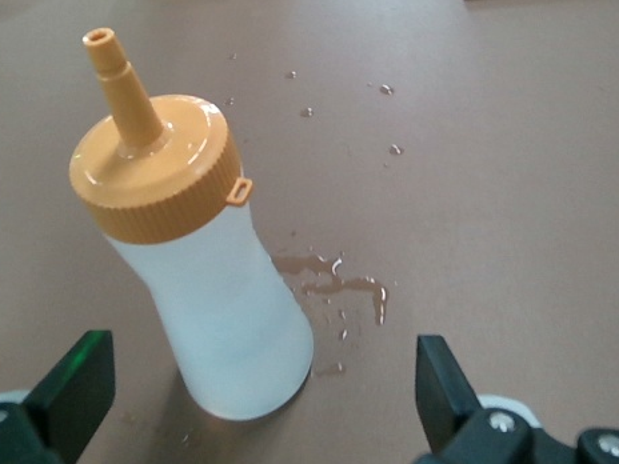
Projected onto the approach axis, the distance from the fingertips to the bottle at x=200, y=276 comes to 0.7 inches.
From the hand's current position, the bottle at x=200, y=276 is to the left.
